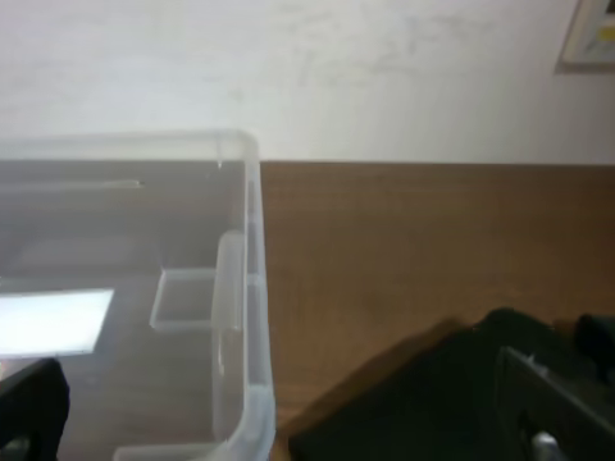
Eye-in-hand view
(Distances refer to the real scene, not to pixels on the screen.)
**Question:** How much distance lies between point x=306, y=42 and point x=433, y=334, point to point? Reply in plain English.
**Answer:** ~39.6 centimeters

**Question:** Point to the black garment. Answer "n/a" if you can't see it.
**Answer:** x=460, y=383

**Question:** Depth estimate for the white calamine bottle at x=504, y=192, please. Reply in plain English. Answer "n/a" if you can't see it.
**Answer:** n/a

